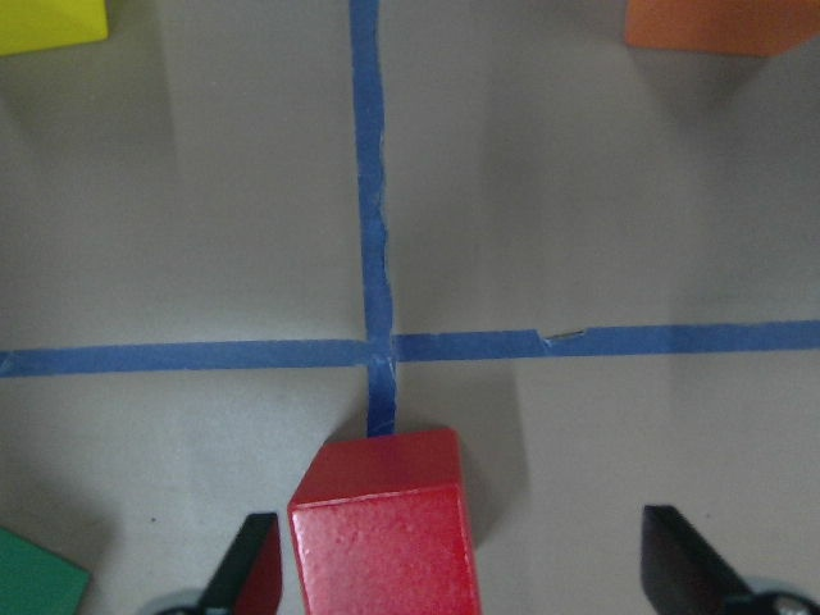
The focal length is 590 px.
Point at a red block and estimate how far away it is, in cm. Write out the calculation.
Location: (377, 511)
Edge pixels: (295, 544), (468, 520)
Apparent span = √((468 − 295)² + (544 − 520)²) = 175 px
True span ≈ 4.9 cm
Distance = focal length × true span ÷ apparent span = 590 × 4.9 ÷ 175 = 16.5 cm
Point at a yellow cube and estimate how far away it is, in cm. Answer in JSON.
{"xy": [32, 24], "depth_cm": 17.8}
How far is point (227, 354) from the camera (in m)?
0.21
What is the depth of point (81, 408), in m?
0.22
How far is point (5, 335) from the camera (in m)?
0.21
